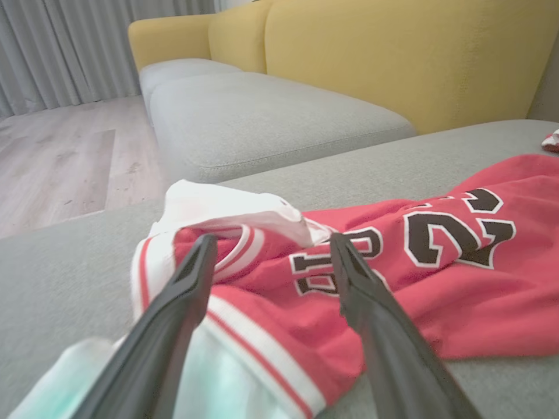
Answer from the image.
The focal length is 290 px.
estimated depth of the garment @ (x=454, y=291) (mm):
158
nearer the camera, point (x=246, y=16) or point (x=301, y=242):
point (x=301, y=242)
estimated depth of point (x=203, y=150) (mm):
550
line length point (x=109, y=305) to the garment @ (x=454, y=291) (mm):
220
